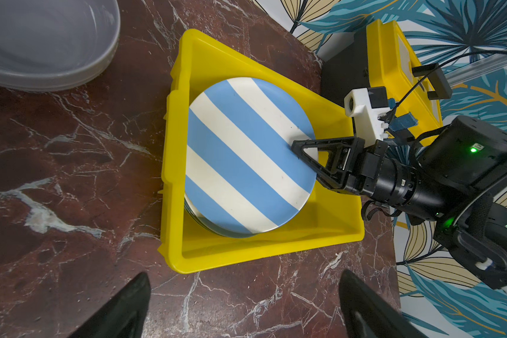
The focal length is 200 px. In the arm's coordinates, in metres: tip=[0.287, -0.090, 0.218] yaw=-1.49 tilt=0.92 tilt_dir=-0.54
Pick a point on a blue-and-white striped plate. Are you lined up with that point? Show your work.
Blue-and-white striped plate: at (244, 154)
Where the gripper would land if it went straight down: (169, 252)
Offset right in the image ≈ 0.102 m
Offset up in the image ≈ 0.108 m
Image right, in the arm's axes = (cos(yaw), sin(yaw)) = (cos(-1.49), sin(-1.49)) = (0.081, -0.997)
Image up, in the arm's axes = (-sin(yaw), cos(yaw)) = (0.997, 0.081)
Move = offset right × image right + offset up × image up = 0.102 × (0.081, -0.997) + 0.108 × (0.997, 0.081) = (0.116, -0.093) m
Target = tip + move = (0.287, -0.090) + (0.116, -0.093) = (0.403, -0.183) m
Distance to move = √(0.116² + (-0.093)²) = 0.149 m
Lined up (within 0.02 m)? 0.149 ≥ 0.02, so no
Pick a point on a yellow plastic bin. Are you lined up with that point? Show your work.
Yellow plastic bin: at (268, 250)
Where the gripper would land if it went straight down: (169, 252)
Offset right in the image ≈ 0.116 m
Offset up in the image ≈ -0.008 m
Image right, in the arm's axes = (cos(yaw), sin(yaw)) = (cos(-1.49), sin(-1.49)) = (0.081, -0.997)
Image up, in the arm's axes = (-sin(yaw), cos(yaw)) = (0.997, 0.081)
Move = offset right × image right + offset up × image up = 0.116 × (0.081, -0.997) + (-0.008) × (0.997, 0.081) = (0.001, -0.116) m
Target = tip + move = (0.287, -0.090) + (0.001, -0.116) = (0.288, -0.206) m
Distance to move = √(0.001² + (-0.116)²) = 0.116 m
Lined up (within 0.02 m)? 0.116 ≥ 0.02, so no
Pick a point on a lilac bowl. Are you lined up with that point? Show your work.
Lilac bowl: at (37, 34)
Where the gripper would land if it went straight down: (169, 252)
Offset right in the image ≈ -0.132 m
Offset up in the image ≈ 0.213 m
Image right, in the arm's axes = (cos(yaw), sin(yaw)) = (cos(-1.49), sin(-1.49)) = (0.081, -0.997)
Image up, in the arm's axes = (-sin(yaw), cos(yaw)) = (0.997, 0.081)
Move = offset right × image right + offset up × image up = -0.132 × (0.081, -0.997) + 0.213 × (0.997, 0.081) = (0.202, 0.149) m
Target = tip + move = (0.287, -0.090) + (0.202, 0.149) = (0.489, 0.059) m
Distance to move = √(0.202² + 0.149²) = 0.251 m
Lined up (within 0.02 m)? 0.251 ≥ 0.02, so no
